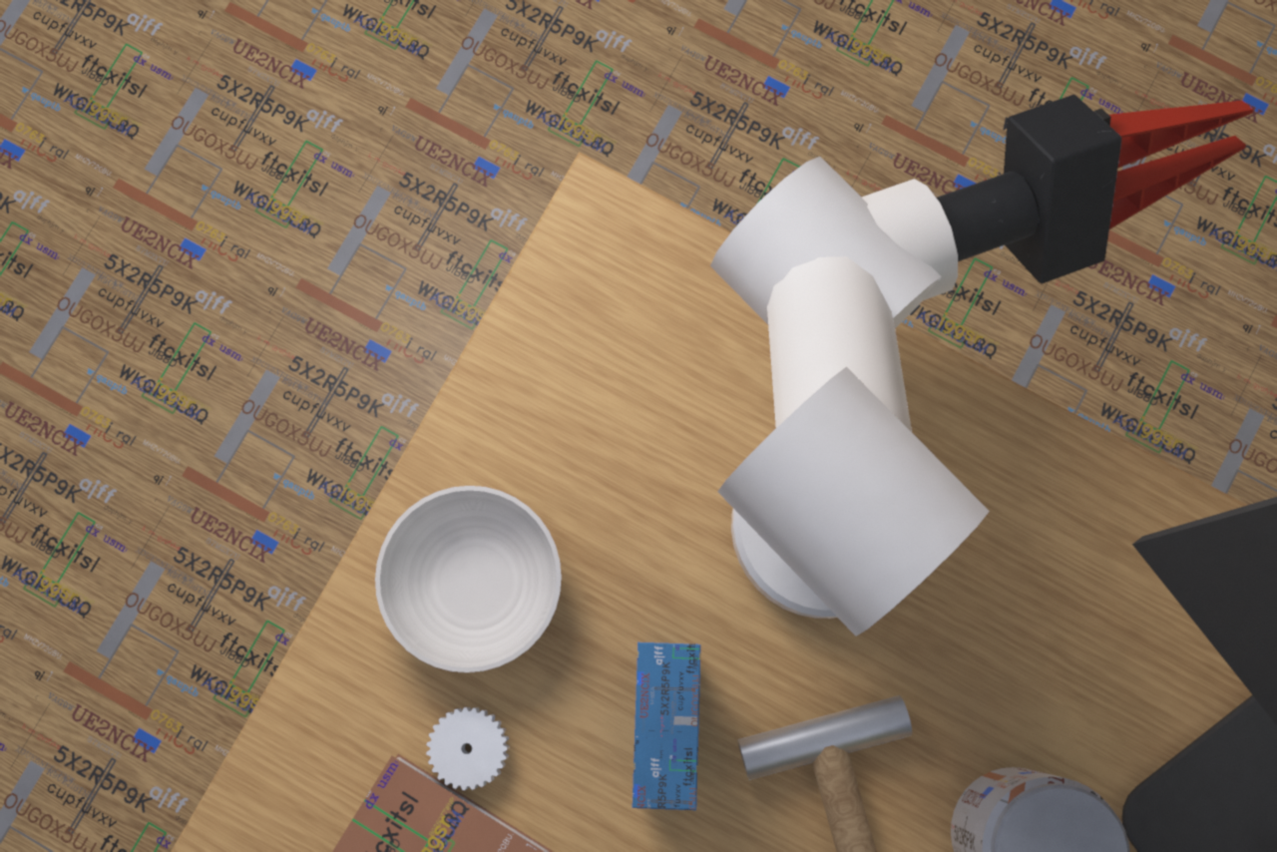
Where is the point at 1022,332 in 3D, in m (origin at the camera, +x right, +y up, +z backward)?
(0.431, 0.105, -1.716)

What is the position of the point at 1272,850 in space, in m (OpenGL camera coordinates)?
(0.409, -0.274, -0.984)

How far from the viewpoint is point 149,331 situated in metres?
1.73

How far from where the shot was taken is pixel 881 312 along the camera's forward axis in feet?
2.81

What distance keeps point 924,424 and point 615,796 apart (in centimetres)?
32.5

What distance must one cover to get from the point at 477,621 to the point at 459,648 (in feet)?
0.08

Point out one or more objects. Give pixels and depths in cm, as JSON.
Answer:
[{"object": "bowl", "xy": [468, 579], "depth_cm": 102.4}, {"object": "gear", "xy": [455, 753], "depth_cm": 99.1}]

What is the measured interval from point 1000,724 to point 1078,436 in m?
0.20

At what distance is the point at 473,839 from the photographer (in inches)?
38.42

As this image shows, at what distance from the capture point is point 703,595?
102.5 centimetres

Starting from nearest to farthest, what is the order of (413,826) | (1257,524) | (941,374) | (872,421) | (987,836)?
(1257,524) → (872,421) → (987,836) → (413,826) → (941,374)

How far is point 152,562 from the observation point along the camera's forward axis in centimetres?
168.4

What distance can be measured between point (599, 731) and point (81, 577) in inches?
35.16

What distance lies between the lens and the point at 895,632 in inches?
40.14

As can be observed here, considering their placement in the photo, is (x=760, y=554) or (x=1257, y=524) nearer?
(x=1257, y=524)

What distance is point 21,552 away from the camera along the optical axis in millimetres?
1688

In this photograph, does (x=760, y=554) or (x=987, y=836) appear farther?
(x=760, y=554)

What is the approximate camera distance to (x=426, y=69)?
5.822 ft
